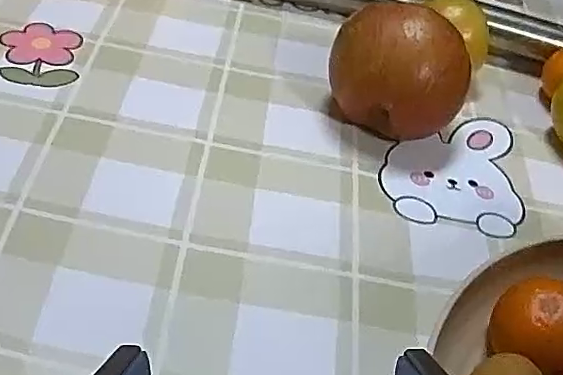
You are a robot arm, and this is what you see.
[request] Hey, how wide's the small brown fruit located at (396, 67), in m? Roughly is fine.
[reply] 0.06 m
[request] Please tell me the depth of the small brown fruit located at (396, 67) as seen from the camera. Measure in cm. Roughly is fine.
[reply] 32 cm
